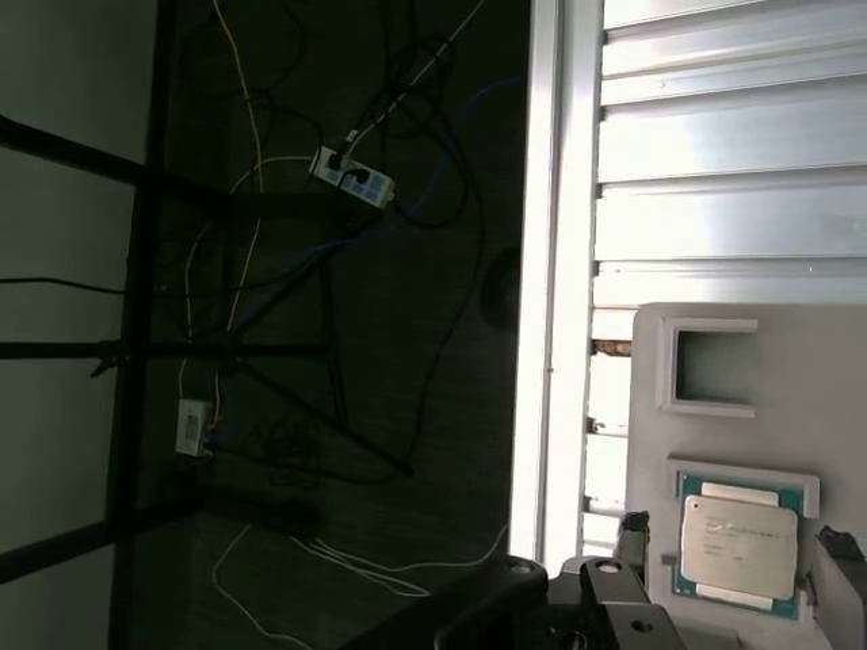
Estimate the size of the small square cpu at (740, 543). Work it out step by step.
Physical size ≈ 4.8 cm
Edges: (735, 605), (745, 486)
Size in pixels = √((745 - 735)² + (605 - 486)²) = 119 px
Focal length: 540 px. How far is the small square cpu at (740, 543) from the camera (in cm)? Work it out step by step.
Depth = focal length × physical size / size in pixels = 540 × 4.8 / 119 = 21.8 cm
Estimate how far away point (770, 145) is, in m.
0.229
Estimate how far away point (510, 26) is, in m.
1.090
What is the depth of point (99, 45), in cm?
129.4
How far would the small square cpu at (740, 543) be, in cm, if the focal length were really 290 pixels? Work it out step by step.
Depth = focal length × physical size / size in pixels = 290 × 4.8 / 119 = 11.7 cm
